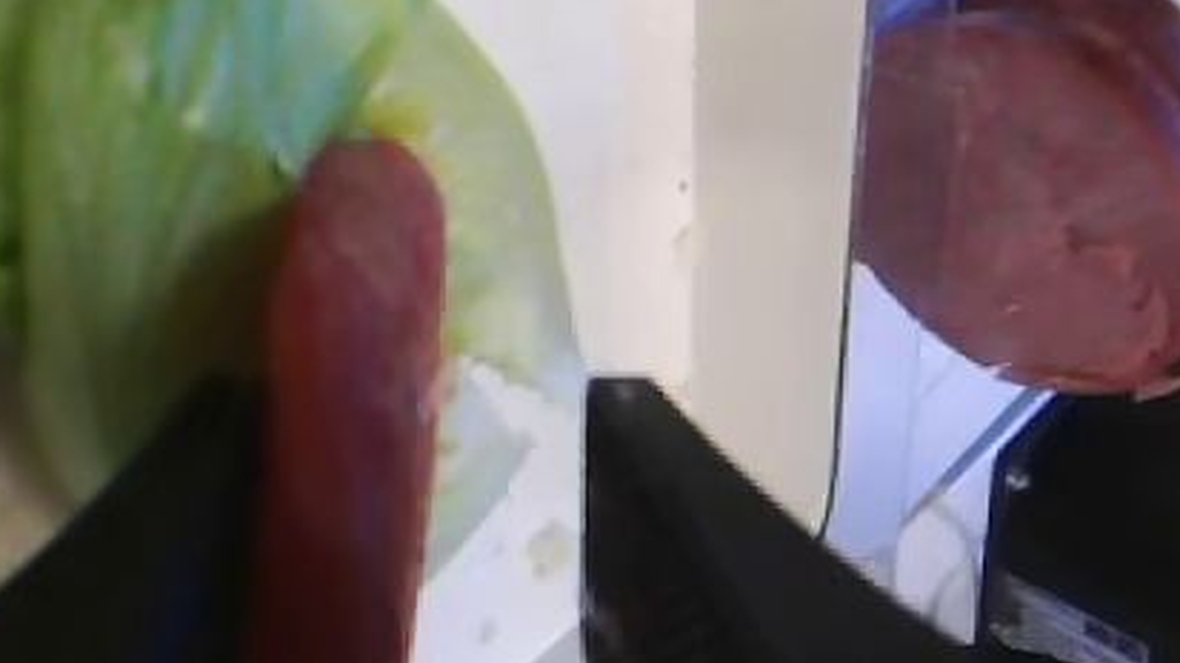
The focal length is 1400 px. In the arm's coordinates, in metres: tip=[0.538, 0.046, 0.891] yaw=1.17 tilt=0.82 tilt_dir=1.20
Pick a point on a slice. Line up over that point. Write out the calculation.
Slice: pixel (338, 504)
Going straight down, the gripper lands at: (104, 310)
Gap right in the image ≈ -0.017 m, after correcting for the viewing angle (in raw pixels, the point is right of the landing spot)
Gap up in the image ≈ 0.008 m, after correcting for the viewing angle (in raw pixels, the point is below the landing spot)
Image right, in the arm's axes = (cos(yaw), sin(yaw)) = (cos(1.17), sin(1.17)) = (0.390, 0.921)
Image up, in the arm's axes = (-sin(yaw), cos(yaw)) = (-0.921, 0.390)
Move = gap right × image right + gap up × image up = -0.017 × (0.390, 0.921) + 0.008 × (-0.921, 0.390) = (-0.014, -0.013) m
Goal = tip + move = (0.538, 0.046) + (-0.014, -0.013) = (0.524, 0.033) m
Length of the move = √((-0.014)² + (-0.013)²) = 0.019 m
Lined up before the move (within 0.02 m)? 0.019 < 0.02, so yes
